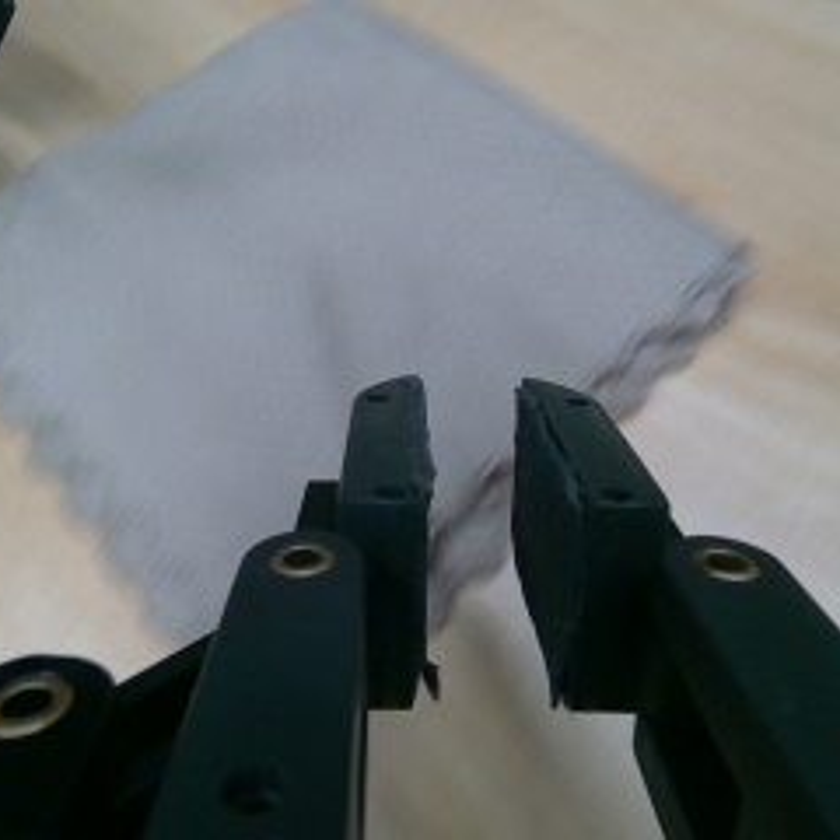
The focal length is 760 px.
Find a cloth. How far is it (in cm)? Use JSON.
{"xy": [313, 295], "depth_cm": 16.1}
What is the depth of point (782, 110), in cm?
18.6
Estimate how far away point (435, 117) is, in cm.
18.9
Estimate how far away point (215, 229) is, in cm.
17.3
